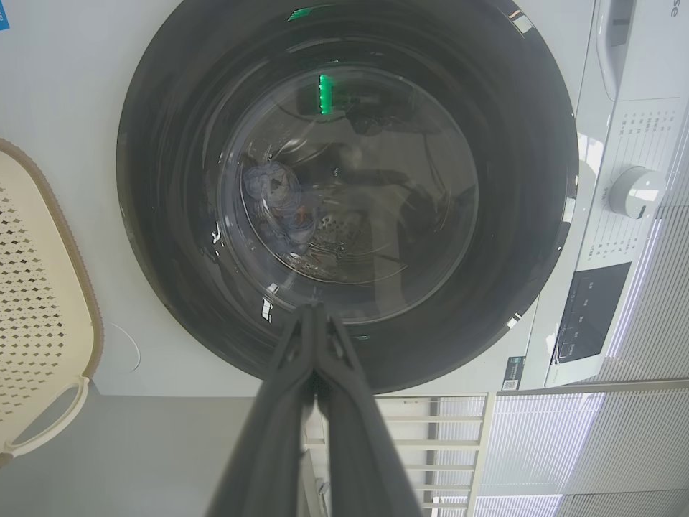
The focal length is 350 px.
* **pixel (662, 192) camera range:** 35 centimetres
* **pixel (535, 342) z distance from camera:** 45 centimetres
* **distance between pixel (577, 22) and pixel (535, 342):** 35 centimetres
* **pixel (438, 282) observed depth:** 41 centimetres
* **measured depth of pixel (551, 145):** 31 centimetres
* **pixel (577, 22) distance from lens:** 29 centimetres
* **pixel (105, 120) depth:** 35 centimetres
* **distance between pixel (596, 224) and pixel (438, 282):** 17 centimetres
